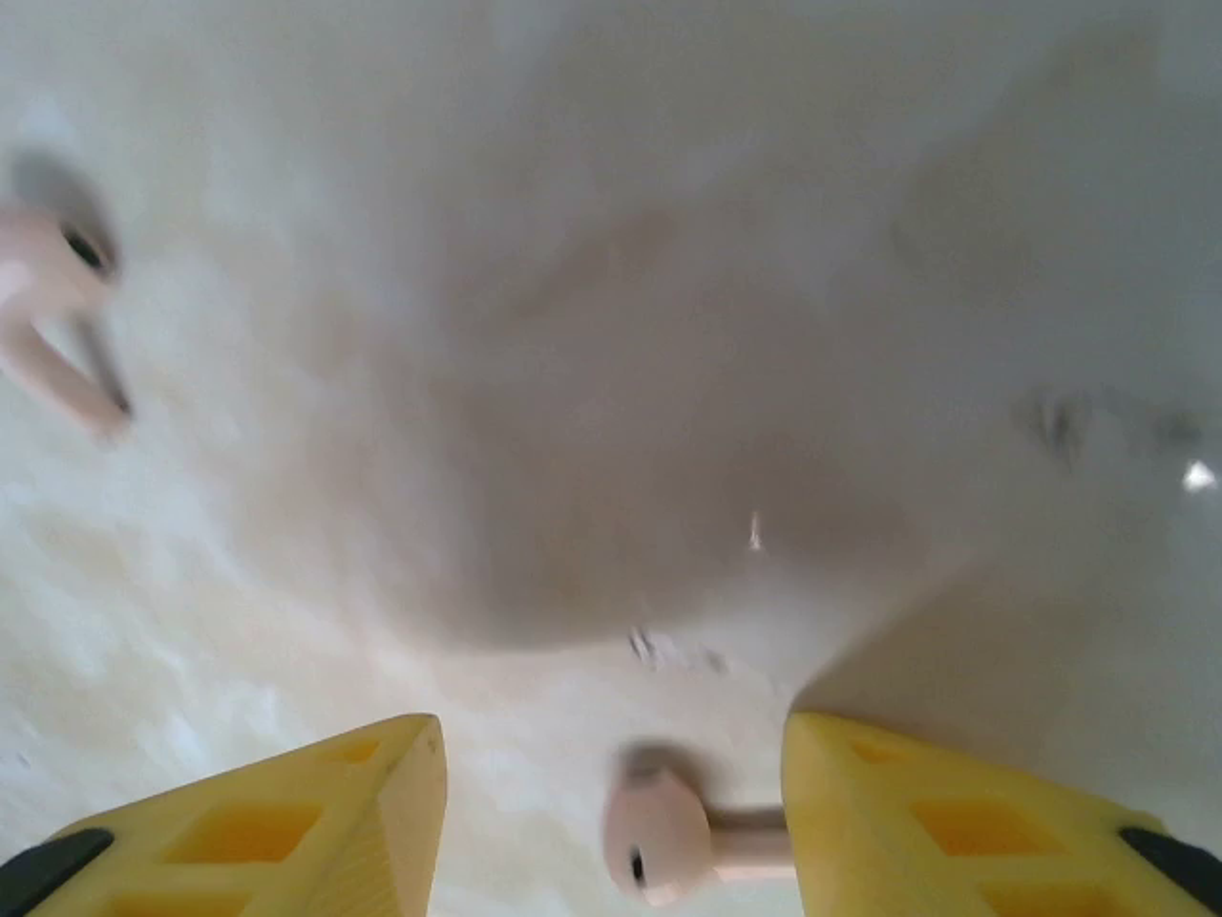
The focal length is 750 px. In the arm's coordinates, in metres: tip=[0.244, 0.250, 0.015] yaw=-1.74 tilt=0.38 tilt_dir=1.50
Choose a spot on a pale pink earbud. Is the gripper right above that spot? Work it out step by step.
Pale pink earbud: at (58, 272)
Spot straight below the gripper: (634, 714)
Offset right in the picture ≈ -0.075 m
Offset up in the picture ≈ 0.053 m
Picture right, in the arm's axes = (cos(yaw), sin(yaw)) = (cos(-1.74), sin(-1.74)) = (-0.168, -0.986)
Picture up, in the arm's axes = (-sin(yaw), cos(yaw)) = (0.986, -0.168)
Move = offset right × picture right + offset up × picture up = -0.075 × (-0.168, -0.986) + 0.053 × (0.986, -0.168) = (0.065, 0.065) m
New position = tip + move = (0.244, 0.250) + (0.065, 0.065) = (0.309, 0.315) m
Distance to move = √(0.065² + 0.065²) = 0.092 m
Lined up (within 0.02 m)? 0.092 ≥ 0.02, so no
